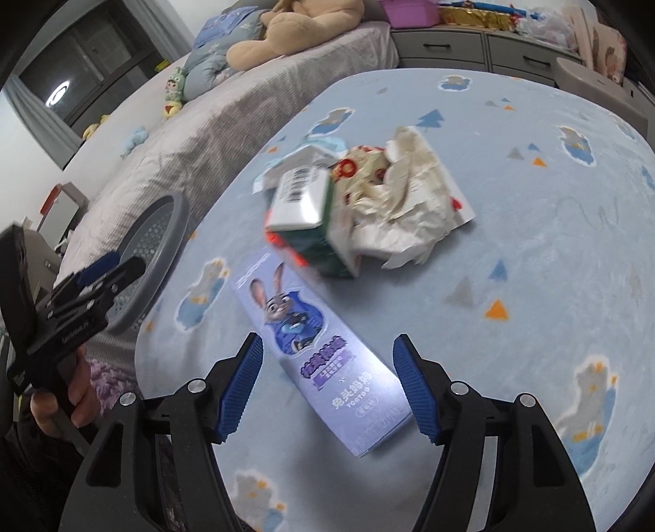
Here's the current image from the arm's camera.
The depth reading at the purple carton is 131mm.
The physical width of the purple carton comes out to 42mm.
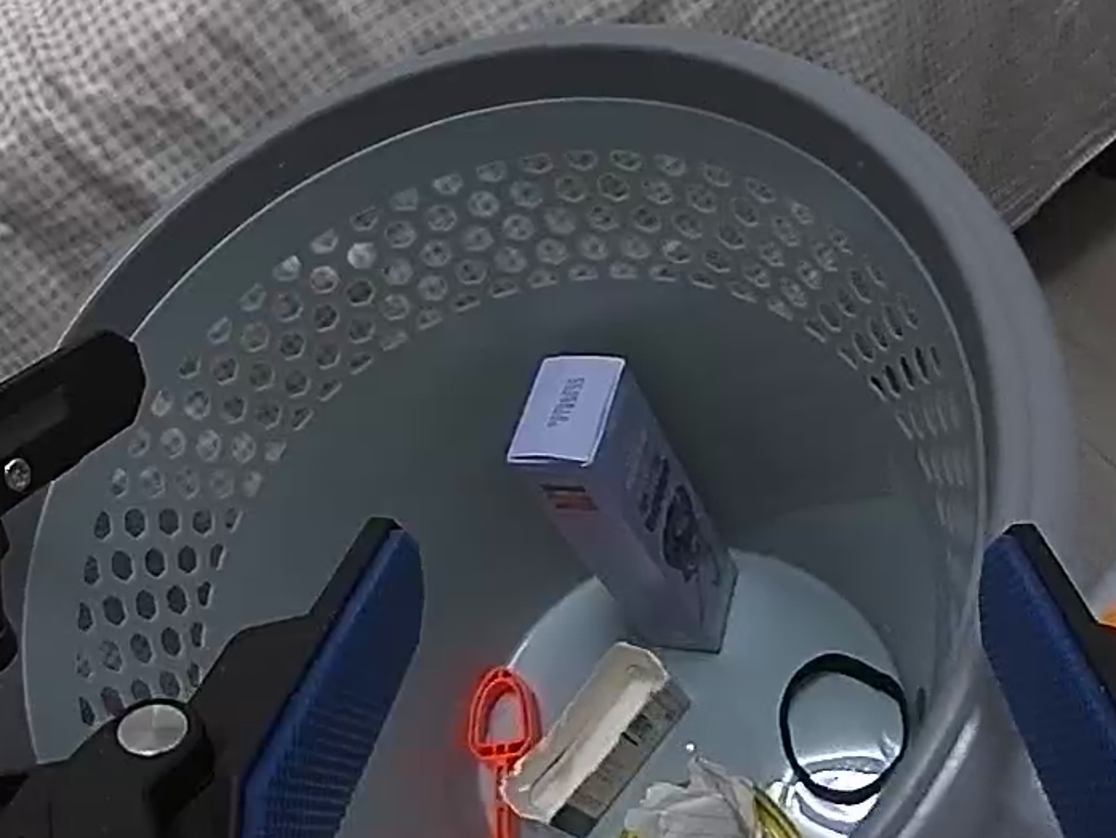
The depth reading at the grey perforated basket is 268mm.
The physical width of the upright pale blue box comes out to 52mm.
